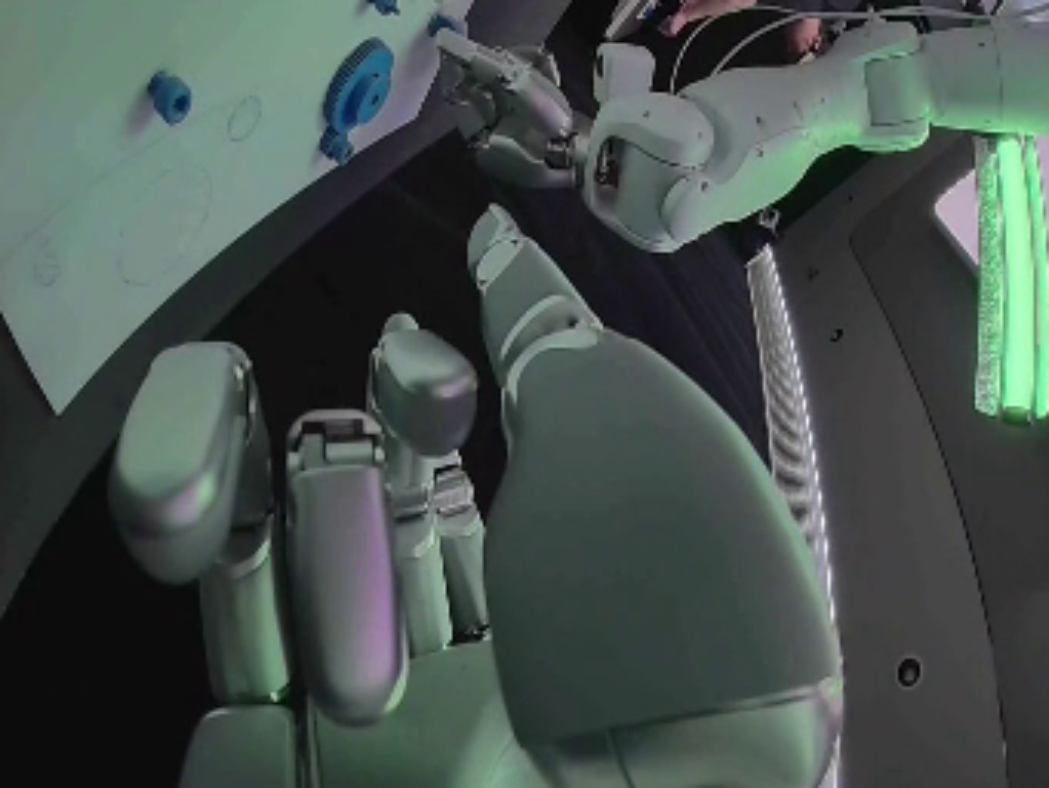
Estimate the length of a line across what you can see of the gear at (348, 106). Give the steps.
Actual size: about 7.5 cm
Edges: (323, 150), (384, 47)
Size in the image = sqrt((384 - 323)^2 + (150 - 47)^2) = 120 px
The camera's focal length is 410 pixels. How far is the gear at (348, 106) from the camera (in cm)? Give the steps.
Depth = focal length * actual size / size in the image = 410 * 7.5 / 120 = 25.6 cm
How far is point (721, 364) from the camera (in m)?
1.78
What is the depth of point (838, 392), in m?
1.55
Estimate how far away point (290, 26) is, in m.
0.16
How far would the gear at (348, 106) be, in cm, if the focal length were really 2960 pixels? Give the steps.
Depth = focal length * actual size / size in the image = 2960 * 7.5 / 120 = 185.0 cm
